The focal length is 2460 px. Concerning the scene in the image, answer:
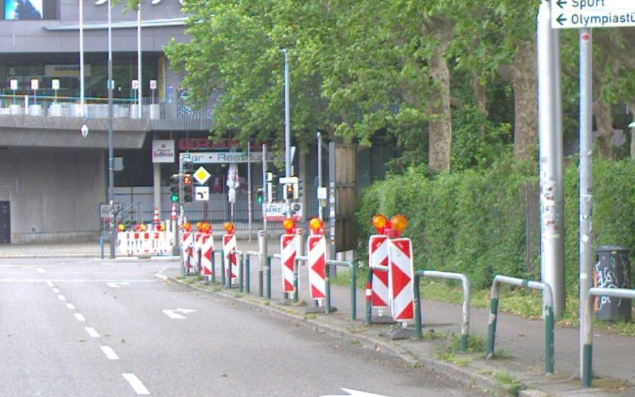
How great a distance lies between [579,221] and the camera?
34709mm

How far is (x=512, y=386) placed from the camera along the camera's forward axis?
915 inches

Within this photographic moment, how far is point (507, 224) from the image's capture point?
46.4m

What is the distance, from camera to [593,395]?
21.5 m

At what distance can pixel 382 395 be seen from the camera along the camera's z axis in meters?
22.8

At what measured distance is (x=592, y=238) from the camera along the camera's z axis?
131 feet
